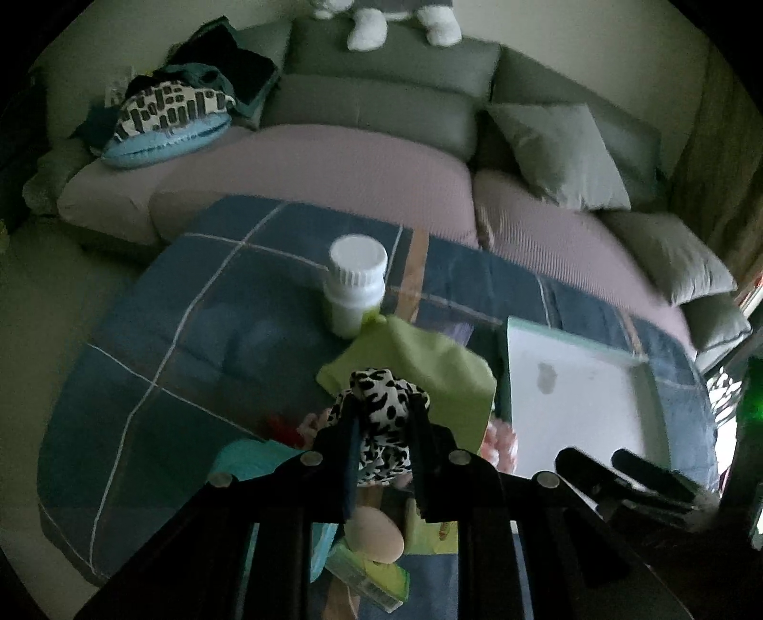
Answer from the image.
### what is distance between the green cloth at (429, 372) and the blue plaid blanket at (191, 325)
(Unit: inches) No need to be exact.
~10 inches

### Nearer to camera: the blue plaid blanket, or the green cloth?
The green cloth

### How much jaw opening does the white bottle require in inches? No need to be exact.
~2 inches

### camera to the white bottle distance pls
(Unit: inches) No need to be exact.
~10 inches

